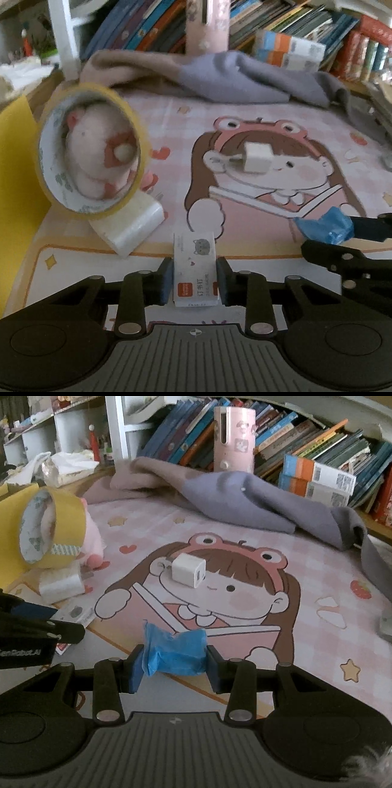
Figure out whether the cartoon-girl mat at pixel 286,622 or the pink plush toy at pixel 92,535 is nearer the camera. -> the cartoon-girl mat
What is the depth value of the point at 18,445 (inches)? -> 34.4 inches
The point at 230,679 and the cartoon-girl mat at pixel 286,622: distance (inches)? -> 5.7 inches
